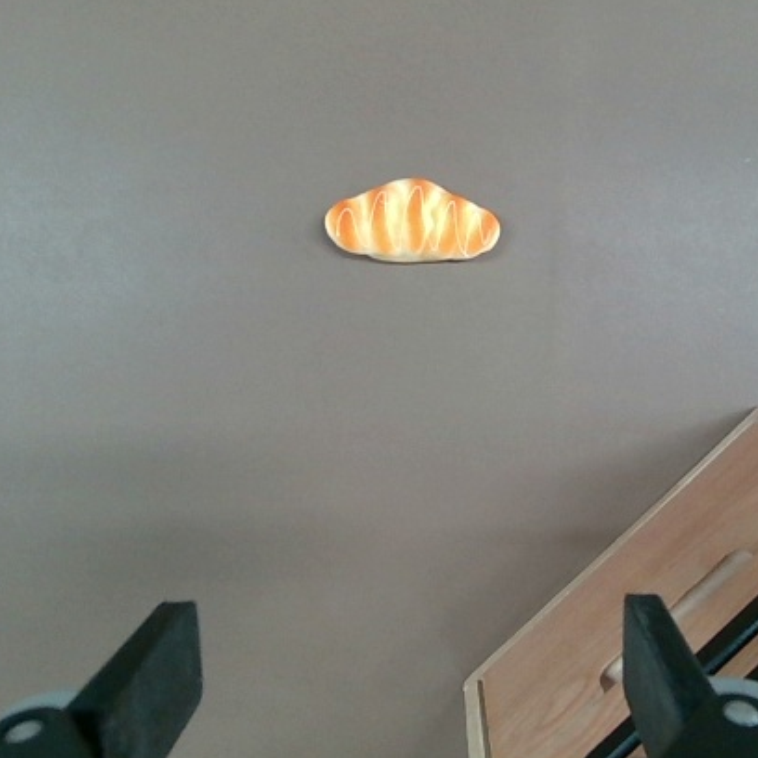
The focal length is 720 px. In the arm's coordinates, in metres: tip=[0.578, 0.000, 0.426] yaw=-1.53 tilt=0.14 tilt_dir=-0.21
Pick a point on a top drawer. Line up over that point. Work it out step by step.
Top drawer: pixel (734, 634)
Where the gripper would land: (425, 393)
Offset right in the image ≈ 0.141 m
Offset up in the image ≈ -0.085 m
Image right, in the arm's axes = (cos(yaw), sin(yaw)) = (cos(-1.53), sin(-1.53)) = (0.041, -0.999)
Image up, in the arm's axes = (-sin(yaw), cos(yaw)) = (0.999, 0.041)
Move = offset right × image right + offset up × image up = 0.141 × (0.041, -0.999) + (-0.085) × (0.999, 0.041) = (-0.079, -0.144) m
New position = tip + move = (0.578, 0.000) + (-0.079, -0.144) = (0.499, -0.144) m
Length of the move = √((-0.079)² + (-0.144)²) = 0.164 m
Lined up already (within 0.02 m)? 0.164 ≥ 0.02, so no
